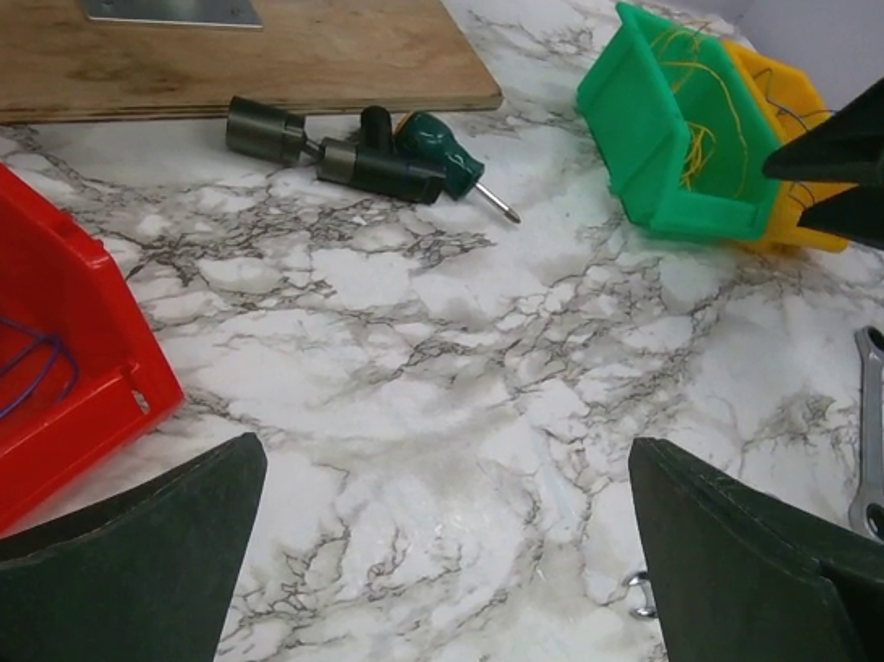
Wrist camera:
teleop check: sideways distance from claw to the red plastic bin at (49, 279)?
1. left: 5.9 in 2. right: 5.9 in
1.
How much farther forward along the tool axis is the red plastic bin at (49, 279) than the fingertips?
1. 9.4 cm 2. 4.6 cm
1.
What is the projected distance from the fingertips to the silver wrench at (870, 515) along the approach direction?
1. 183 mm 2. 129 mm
2.
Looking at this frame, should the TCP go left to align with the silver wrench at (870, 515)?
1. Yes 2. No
2.
